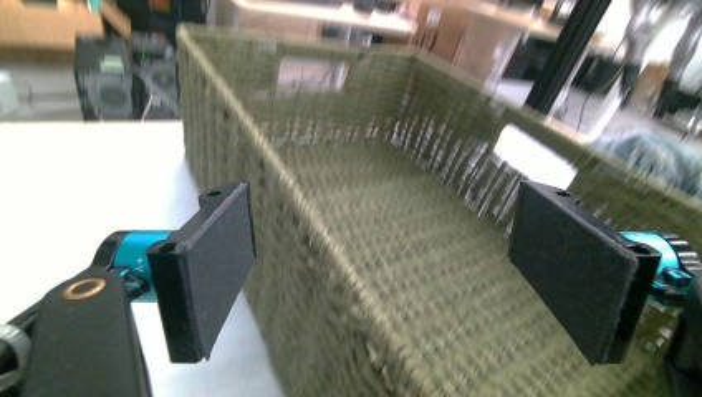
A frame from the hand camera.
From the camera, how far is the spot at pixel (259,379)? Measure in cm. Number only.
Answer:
20.9
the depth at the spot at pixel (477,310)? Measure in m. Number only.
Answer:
0.278
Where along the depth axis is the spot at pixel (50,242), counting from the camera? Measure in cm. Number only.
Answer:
25.6
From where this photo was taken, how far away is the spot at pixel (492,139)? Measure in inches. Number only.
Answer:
14.2
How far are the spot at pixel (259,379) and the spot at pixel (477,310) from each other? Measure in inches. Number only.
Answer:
6.6
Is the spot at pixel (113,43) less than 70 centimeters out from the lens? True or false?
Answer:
false
